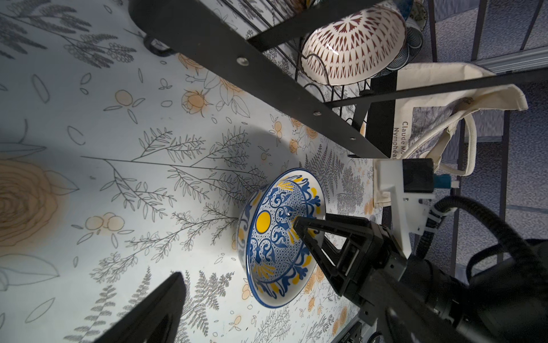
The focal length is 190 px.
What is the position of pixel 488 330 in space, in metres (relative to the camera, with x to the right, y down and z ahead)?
(0.161, 0.115, 0.147)

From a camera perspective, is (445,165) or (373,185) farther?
(445,165)

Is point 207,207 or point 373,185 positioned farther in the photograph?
point 373,185

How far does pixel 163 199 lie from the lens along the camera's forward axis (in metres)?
0.146

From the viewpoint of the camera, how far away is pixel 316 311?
0.339 meters

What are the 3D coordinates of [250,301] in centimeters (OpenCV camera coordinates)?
(-3.1, 13.9, 21.9)

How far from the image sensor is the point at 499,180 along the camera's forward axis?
0.540 m

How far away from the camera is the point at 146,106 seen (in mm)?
135

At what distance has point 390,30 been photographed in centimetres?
20.9

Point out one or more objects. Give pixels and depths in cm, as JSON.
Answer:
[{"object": "bowl", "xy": [281, 238], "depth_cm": 22.8}]

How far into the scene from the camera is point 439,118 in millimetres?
452

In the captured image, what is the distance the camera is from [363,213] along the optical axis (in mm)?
498

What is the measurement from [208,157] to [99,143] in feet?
0.236

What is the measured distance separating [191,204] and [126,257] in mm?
53

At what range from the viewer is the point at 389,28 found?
210 millimetres

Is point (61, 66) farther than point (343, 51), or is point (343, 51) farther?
point (343, 51)

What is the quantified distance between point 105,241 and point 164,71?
11.5 centimetres

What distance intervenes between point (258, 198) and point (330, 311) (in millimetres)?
346
